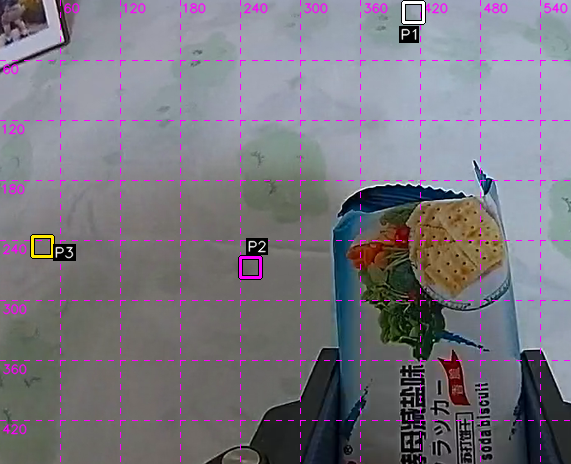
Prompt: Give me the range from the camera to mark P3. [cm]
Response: 24.3cm.

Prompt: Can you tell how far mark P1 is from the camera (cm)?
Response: 34.6cm.

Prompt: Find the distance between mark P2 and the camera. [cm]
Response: 21.9cm.

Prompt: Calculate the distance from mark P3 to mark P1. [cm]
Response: 29.4cm.

